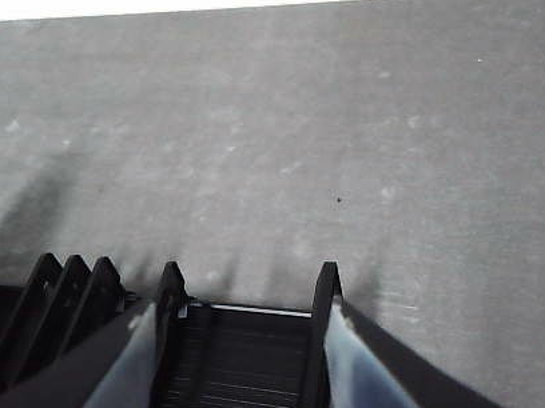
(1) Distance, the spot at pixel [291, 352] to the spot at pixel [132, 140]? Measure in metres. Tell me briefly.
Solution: Roughly 0.293 m.
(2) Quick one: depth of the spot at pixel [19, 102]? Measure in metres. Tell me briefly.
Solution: 0.681 m from the camera.
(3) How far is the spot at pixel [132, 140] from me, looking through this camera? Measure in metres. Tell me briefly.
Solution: 0.606 m or so.
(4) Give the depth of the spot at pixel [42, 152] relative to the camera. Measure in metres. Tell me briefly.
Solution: Roughly 0.619 m from the viewpoint.
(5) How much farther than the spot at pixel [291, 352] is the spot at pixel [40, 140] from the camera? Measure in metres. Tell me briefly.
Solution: Something like 0.207 m.
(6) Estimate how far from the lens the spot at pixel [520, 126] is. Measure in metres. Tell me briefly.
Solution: Roughly 0.525 m from the viewpoint.
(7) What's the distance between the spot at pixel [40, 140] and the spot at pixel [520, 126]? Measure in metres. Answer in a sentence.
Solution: My estimate is 0.469 m.
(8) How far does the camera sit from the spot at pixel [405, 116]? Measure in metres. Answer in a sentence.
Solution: The camera is 0.557 m from the spot at pixel [405, 116].
